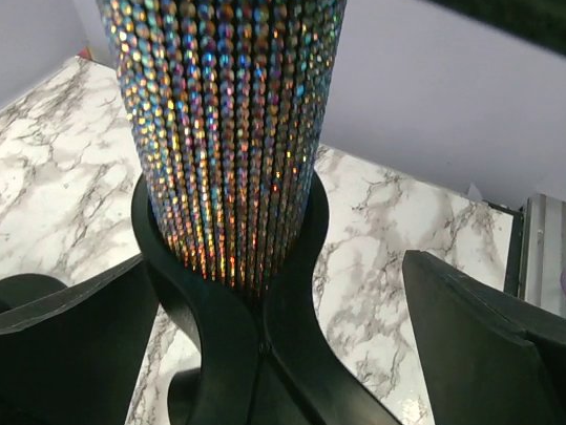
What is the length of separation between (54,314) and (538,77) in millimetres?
516

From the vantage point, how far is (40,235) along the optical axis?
0.478 metres

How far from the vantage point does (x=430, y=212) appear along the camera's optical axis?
530 mm

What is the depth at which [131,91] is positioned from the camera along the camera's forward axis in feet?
0.230

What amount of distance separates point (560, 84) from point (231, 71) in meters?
0.506

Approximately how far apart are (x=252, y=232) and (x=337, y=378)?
0.121 ft

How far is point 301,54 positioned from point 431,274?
0.078 meters

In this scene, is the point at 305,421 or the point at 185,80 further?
the point at 305,421

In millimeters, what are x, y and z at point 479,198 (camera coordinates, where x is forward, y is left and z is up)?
(568, -279, 19)

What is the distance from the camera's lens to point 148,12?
0.057 m

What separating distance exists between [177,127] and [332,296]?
403 millimetres

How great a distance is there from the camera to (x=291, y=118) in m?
0.074

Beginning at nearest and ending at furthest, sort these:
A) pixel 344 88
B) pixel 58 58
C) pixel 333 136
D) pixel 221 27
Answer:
pixel 221 27
pixel 344 88
pixel 333 136
pixel 58 58

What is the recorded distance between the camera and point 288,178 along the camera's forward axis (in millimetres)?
83

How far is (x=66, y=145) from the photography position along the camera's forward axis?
0.564 metres

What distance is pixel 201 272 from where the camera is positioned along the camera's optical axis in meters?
0.097

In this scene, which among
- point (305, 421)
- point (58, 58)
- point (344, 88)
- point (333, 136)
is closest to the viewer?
point (305, 421)

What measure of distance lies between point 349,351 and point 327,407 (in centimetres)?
35.1

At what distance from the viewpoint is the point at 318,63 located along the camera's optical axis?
0.068 m

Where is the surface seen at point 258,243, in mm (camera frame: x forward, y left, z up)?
(93, 5, -7)

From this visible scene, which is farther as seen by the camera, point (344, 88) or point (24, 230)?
point (344, 88)

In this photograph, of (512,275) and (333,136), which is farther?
(333,136)

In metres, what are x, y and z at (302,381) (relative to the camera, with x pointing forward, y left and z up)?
(0.087, -0.004, -0.036)
